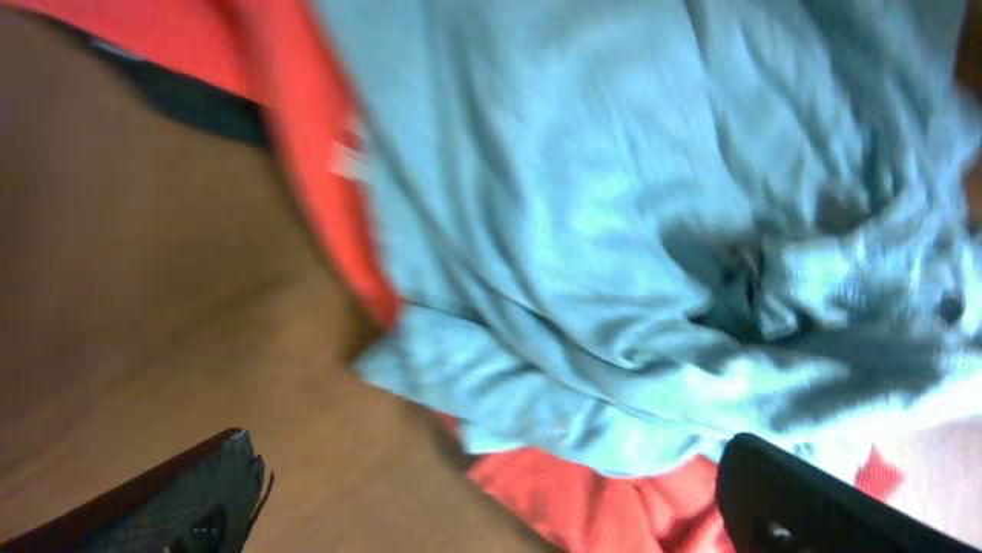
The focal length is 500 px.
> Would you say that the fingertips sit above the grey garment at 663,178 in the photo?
no
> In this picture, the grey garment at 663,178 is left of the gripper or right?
right
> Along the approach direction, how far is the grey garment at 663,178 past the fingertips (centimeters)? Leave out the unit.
18.1
